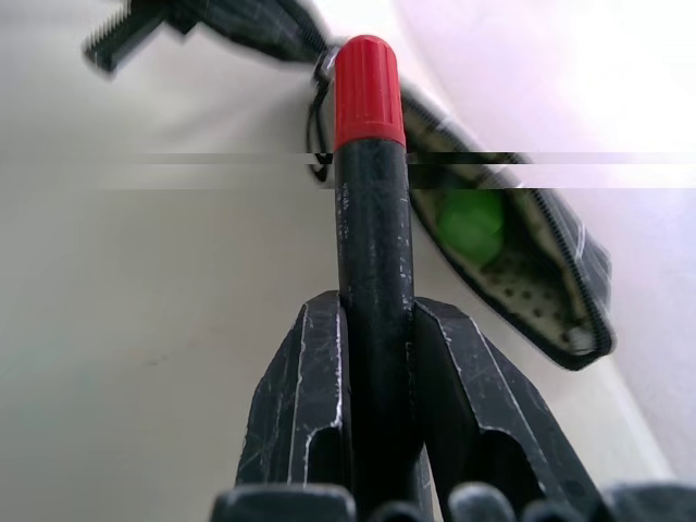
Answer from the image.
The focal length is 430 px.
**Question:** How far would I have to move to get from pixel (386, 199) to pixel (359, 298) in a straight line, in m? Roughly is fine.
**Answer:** 0.02

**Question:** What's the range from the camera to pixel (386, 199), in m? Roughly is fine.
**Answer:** 0.09

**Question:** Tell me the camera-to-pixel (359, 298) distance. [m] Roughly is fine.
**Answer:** 0.09

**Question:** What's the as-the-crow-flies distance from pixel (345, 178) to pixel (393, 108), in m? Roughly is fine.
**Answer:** 0.02

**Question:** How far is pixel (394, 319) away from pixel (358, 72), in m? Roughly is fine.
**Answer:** 0.06

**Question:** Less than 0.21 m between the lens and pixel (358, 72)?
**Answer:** Yes

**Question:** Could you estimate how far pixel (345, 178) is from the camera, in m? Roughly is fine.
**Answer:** 0.10

